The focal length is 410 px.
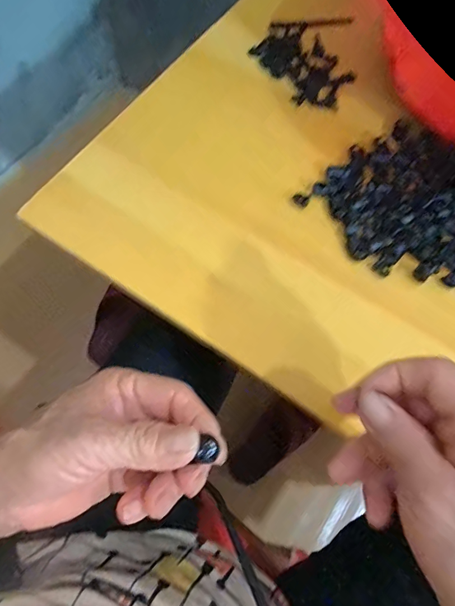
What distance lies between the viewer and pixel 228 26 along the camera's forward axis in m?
0.43

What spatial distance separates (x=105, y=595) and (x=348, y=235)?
0.994 feet

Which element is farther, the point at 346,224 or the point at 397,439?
the point at 346,224

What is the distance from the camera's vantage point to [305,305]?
329 millimetres

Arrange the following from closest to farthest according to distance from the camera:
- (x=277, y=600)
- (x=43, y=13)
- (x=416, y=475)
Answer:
(x=416, y=475)
(x=277, y=600)
(x=43, y=13)

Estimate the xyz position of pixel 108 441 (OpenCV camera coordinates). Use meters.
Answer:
(-0.057, 0.066, 0.196)

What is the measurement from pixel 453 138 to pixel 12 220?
843 millimetres

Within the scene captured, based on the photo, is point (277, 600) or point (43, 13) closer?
point (277, 600)

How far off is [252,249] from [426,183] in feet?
0.53

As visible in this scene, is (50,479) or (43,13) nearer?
(50,479)

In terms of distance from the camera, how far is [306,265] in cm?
33.8

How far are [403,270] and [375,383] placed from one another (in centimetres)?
14.9

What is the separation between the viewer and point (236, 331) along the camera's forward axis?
1.069 ft

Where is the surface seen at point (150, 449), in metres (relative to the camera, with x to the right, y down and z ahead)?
(-0.037, 0.071, 0.197)

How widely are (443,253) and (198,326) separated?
0.21m

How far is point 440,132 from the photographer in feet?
1.22

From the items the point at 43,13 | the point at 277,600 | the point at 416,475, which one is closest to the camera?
the point at 416,475

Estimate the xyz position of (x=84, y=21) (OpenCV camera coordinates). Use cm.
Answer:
(-30.4, -60.2, 87.4)

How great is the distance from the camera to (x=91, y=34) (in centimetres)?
90.0

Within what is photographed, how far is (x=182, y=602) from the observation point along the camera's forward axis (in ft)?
0.82

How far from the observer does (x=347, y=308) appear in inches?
12.88

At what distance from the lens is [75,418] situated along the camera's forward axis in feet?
0.69

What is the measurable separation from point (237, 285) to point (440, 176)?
0.665 ft
